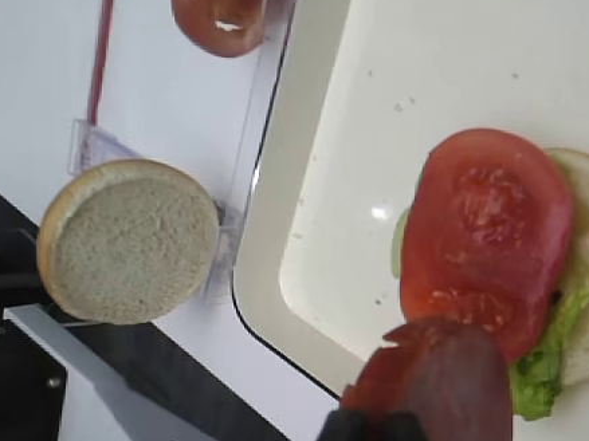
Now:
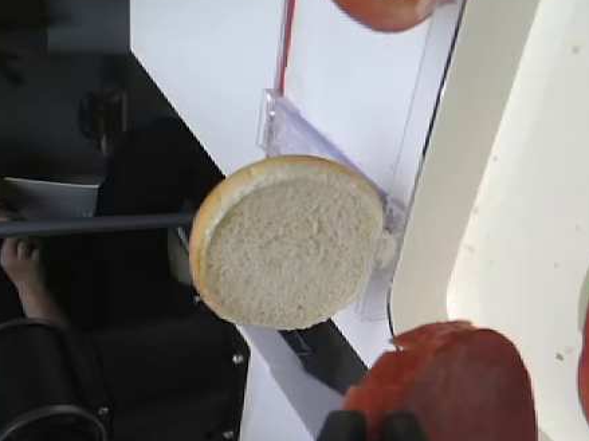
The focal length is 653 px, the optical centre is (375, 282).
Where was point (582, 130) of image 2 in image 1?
[381, 130]
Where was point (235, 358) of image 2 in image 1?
[51, 382]
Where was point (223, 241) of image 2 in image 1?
[73, 235]
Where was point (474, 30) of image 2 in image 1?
[296, 57]
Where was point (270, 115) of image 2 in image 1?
[83, 143]
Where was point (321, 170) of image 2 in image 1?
[164, 172]
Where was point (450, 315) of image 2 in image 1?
[283, 295]
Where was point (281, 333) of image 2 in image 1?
[98, 354]
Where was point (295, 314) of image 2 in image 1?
[137, 308]
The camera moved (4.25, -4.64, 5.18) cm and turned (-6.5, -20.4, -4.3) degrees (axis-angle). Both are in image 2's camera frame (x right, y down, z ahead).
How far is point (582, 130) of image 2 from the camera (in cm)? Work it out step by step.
In image 1: (381, 130)
Lens distortion: small
Without the rotation = (381, 130) rotated by (6.5, 20.4, 4.3) degrees = (646, 44)
Parallax in y = 44 - 130 = -86 px
Pixels from centre = 44 - 282 = -238 px
Depth = (focal length * move down - pixels from centre * move ahead) / parallax = (653 * (-4.64) - (-238) * 5.18) / (-86) = (-3029.92 - (-1232.84)) / (-86) = -1797.08 / (-86) = 20.9 cm
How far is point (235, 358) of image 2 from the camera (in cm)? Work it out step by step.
In image 1: (51, 382)
Lens distortion: small
Without the rotation = (51, 382) rotated by (6.5, 20.4, 4.3) degrees = (305, 287)
Parallax in y = 287 - 358 = -71 px
Pixels from centre = 287 - 282 = 5 px
Depth = (focal length * move down - pixels from centre * move ahead) / parallax = (653 * (-4.64) - 5 * 5.18) / (-71) = (-3029.92 - 25.9) / (-71) = -3055.82 / (-71) = 43.0 cm
